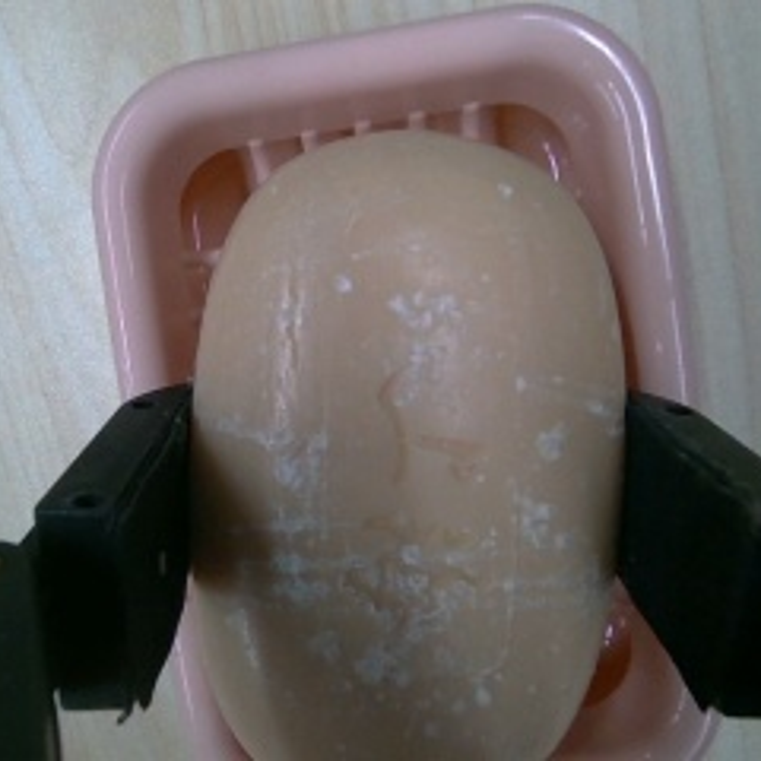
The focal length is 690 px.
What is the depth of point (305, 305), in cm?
7.4
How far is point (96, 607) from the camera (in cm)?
6.7
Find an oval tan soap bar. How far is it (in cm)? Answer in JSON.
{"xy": [410, 391], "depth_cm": 7.3}
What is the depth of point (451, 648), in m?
0.074
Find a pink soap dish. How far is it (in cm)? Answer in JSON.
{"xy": [518, 77], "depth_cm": 10.0}
